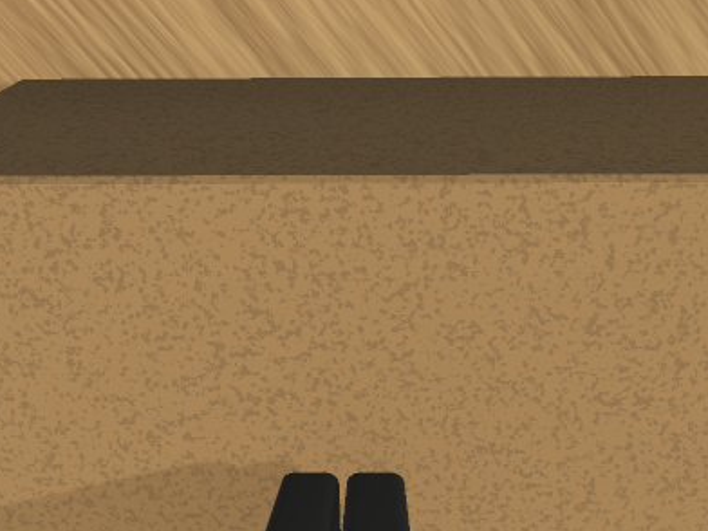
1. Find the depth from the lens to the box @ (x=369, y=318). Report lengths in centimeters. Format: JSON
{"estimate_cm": 12.3}
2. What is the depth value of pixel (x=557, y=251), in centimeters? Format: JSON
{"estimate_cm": 11.9}
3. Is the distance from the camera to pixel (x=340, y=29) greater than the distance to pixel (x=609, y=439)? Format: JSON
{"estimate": true}
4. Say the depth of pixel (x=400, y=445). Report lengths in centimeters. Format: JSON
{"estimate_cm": 13.0}
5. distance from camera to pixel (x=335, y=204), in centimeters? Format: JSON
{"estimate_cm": 11.8}
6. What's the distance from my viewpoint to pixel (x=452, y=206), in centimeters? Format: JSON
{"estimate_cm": 11.7}
